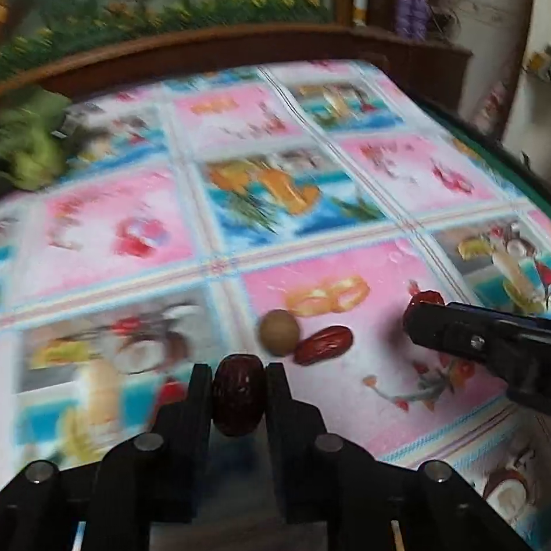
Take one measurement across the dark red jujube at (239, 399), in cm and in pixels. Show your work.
Physical size ≈ 2.8 cm
Endpoints: (239, 354), (239, 436)
Size in pixels = 436 - 354 = 82 px
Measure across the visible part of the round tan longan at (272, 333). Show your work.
Physical size ≈ 2.1 cm
Endpoints: (257, 333), (300, 333)
Size in pixels = 300 - 257 = 43 px
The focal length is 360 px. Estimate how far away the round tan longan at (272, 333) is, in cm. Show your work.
Distance from the camera = focal length · physical size / size in pixels = 360 · 2.1 / 43 = 17.6 cm
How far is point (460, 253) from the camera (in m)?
0.21
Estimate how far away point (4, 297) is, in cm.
20.8
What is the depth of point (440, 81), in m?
1.08
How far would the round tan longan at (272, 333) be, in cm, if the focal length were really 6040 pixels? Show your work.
Distance from the camera = focal length · physical size / size in pixels = 6040 · 2.1 / 43 = 295.0 cm
